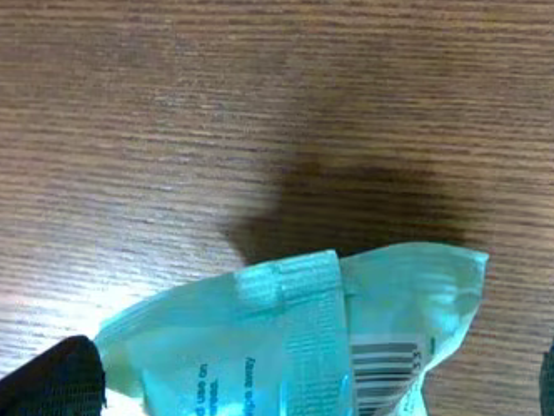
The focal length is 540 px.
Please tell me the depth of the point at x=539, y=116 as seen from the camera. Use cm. approximately 10.2 centimetres
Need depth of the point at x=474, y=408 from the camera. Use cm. approximately 12.1 centimetres
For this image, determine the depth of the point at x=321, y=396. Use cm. approximately 8.4 centimetres
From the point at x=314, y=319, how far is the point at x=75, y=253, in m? approximately 0.078 metres
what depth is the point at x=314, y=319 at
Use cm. approximately 8.9 centimetres
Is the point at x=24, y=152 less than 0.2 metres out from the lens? yes
